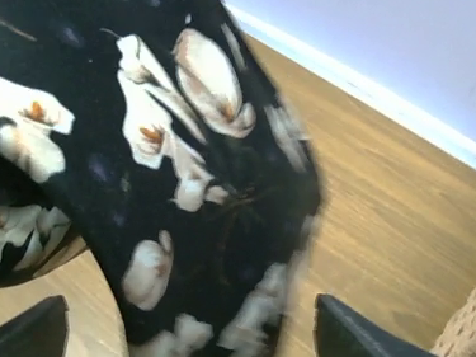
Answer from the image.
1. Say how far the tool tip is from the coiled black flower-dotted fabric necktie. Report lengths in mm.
approximately 96 mm
